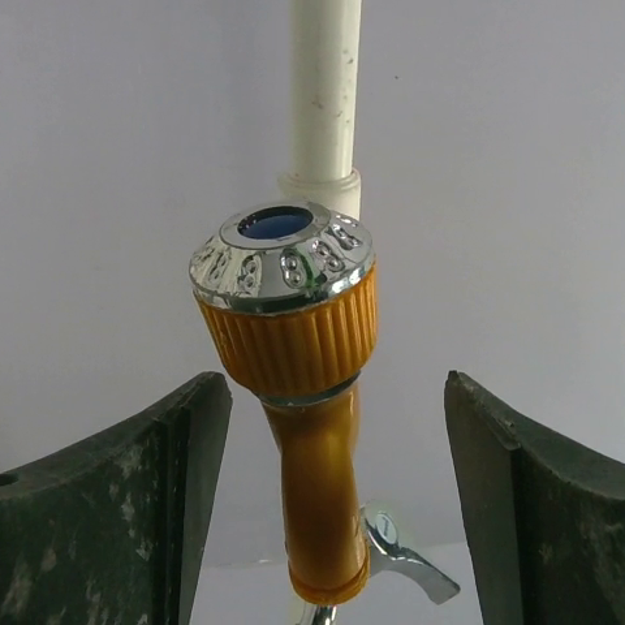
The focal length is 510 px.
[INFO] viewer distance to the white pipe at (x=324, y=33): 16.4 cm
